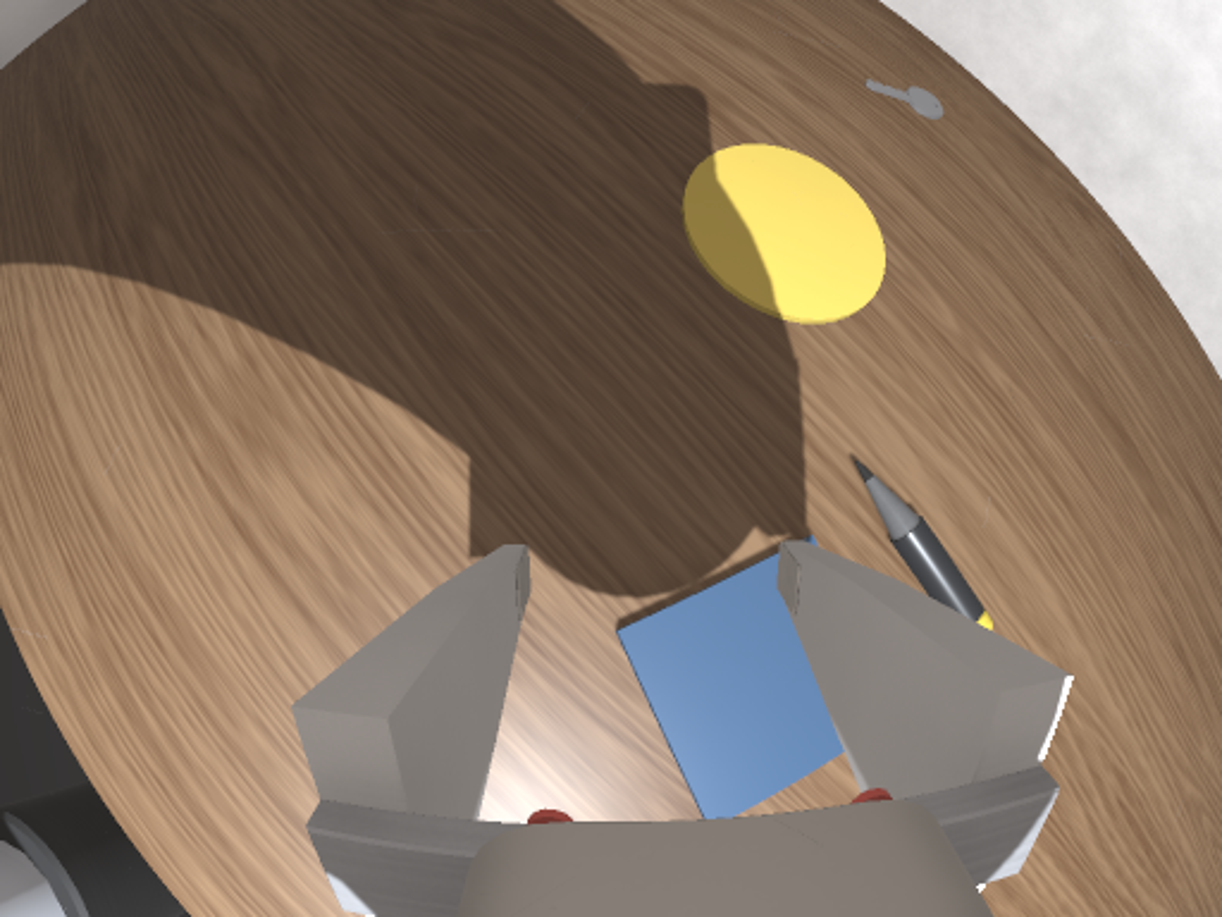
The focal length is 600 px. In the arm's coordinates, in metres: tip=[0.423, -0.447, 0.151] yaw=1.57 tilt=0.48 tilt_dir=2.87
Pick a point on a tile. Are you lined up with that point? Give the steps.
Tile: pixel (733, 691)
Where the gripper would land: (627, 579)
Offset right in the picture ≈ 0.036 m
Offset up in the picture ≈ -0.040 m
Picture right, in the arm's axes = (cos(yaw), sin(yaw)) = (cos(1.57), sin(1.57)) = (0.001, 1.000)
Picture up, in the arm's axes = (-sin(yaw), cos(yaw)) = (-1.000, 0.001)
Move = offset right × picture right + offset up × picture up = 0.036 × (0.001, 1.000) + (-0.040) × (-1.000, 0.001) = (0.040, 0.036) m
Target = tip + move = (0.423, -0.447) + (0.040, 0.036) = (0.463, -0.411) m
Distance to move = √(0.040² + 0.036²) = 0.054 m
Lined up (within 0.02 m)? 0.054 ≥ 0.02, so no
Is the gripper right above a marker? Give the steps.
Marker: pixel (924, 552)
Where the gripper would land: (627, 579)
Offset right in the picture ≈ 0.114 m
Offset up in the picture ≈ 0.005 m
Picture right, in the arm's axes = (cos(yaw), sin(yaw)) = (cos(1.57), sin(1.57)) = (0.001, 1.000)
Picture up, in the arm's axes = (-sin(yaw), cos(yaw)) = (-1.000, 0.001)
Move = offset right × picture right + offset up × picture up = 0.114 × (0.001, 1.000) + 0.005 × (-1.000, 0.001) = (-0.005, 0.114) m
Target = tip + move = (0.423, -0.447) + (-0.005, 0.114) = (0.418, -0.333) m
Distance to move = √((-0.005)² + 0.114²) = 0.114 m
Lined up (within 0.02 m)? 0.114 ≥ 0.02, so no
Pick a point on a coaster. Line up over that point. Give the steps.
Coaster: pixel (784, 232)
Where the gripper would land: (627, 579)
Offset right in the picture ≈ 0.074 m
Offset up in the picture ≈ 0.150 m
Picture right, in the arm's axes = (cos(yaw), sin(yaw)) = (cos(1.57), sin(1.57)) = (0.001, 1.000)
Picture up, in the arm's axes = (-sin(yaw), cos(yaw)) = (-1.000, 0.001)
Move = offset right × picture right + offset up × picture up = 0.074 × (0.001, 1.000) + 0.150 × (-1.000, 0.001) = (-0.150, 0.074) m
Target = tip + move = (0.423, -0.447) + (-0.150, 0.074) = (0.273, -0.373) m
Distance to move = √((-0.150)² + 0.074²) = 0.167 m
Lined up before the move (within 0.02 m)? 0.167 ≥ 0.02, so no
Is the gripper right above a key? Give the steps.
Key: pixel (912, 96)
Where the gripper would land: (627, 579)
Offset right in the picture ≈ 0.188 m
Offset up in the picture ≈ 0.284 m
Picture right, in the arm's axes = (cos(yaw), sin(yaw)) = (cos(1.57), sin(1.57)) = (0.001, 1.000)
Picture up, in the arm's axes = (-sin(yaw), cos(yaw)) = (-1.000, 0.001)
Move = offset right × picture right + offset up × picture up = 0.188 × (0.001, 1.000) + 0.284 × (-1.000, 0.001) = (-0.284, 0.188) m
Target = tip + move = (0.423, -0.447) + (-0.284, 0.188) = (0.139, -0.259) m
Distance to move = √((-0.284)² + 0.188²) = 0.341 m
Lined up (within 0.02 m)? 0.341 ≥ 0.02, so no
